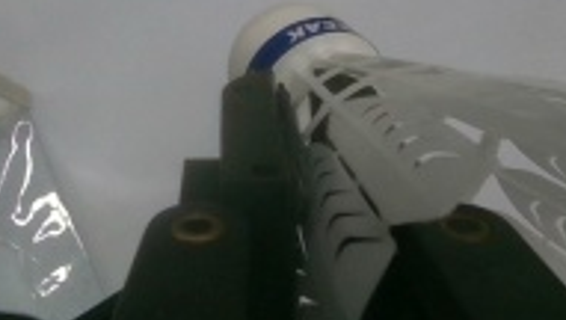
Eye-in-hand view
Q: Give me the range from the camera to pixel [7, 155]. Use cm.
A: 32.2
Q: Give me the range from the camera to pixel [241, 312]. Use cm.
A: 6.3
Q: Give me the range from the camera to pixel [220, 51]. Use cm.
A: 37.4
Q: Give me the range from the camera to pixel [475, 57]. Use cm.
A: 42.8
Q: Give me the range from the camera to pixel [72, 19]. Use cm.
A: 35.1
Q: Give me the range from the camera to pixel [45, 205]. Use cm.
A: 32.3
